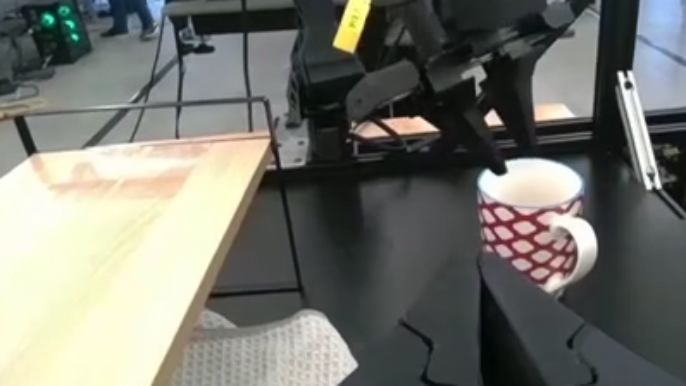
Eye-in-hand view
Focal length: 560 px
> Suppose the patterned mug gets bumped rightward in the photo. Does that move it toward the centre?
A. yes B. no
B
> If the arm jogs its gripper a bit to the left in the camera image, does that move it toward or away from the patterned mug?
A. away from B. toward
A
